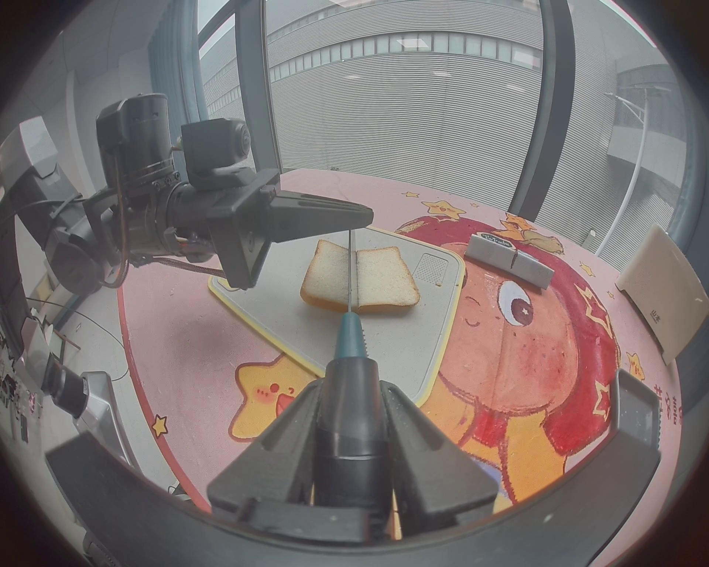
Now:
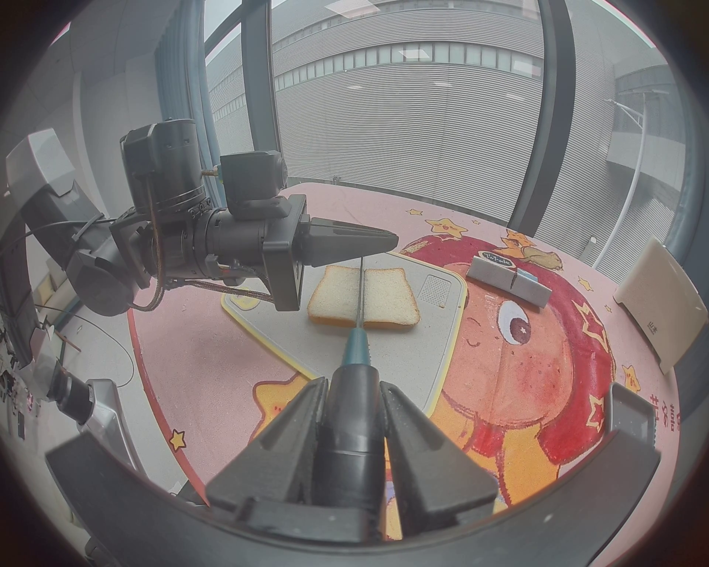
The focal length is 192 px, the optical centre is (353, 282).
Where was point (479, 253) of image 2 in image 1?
[477, 233]
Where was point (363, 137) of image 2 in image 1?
[359, 124]
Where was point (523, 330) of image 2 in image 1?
[525, 311]
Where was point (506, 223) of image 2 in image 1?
[505, 210]
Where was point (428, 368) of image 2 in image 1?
[423, 348]
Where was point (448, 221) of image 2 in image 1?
[446, 203]
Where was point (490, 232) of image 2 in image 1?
[488, 215]
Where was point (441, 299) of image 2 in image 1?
[437, 278]
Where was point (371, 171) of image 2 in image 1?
[367, 158]
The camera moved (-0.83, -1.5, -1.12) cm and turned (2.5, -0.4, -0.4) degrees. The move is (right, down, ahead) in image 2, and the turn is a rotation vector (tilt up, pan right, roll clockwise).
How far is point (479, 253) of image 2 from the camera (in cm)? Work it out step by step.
Same point in image 1: (477, 233)
Lens distortion: too large to triangulate
Depth by eye ≈ 27.8 cm
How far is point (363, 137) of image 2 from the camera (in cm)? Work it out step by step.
Same point in image 1: (359, 124)
Lens distortion: too large to triangulate
Depth by eye ≈ 78.5 cm
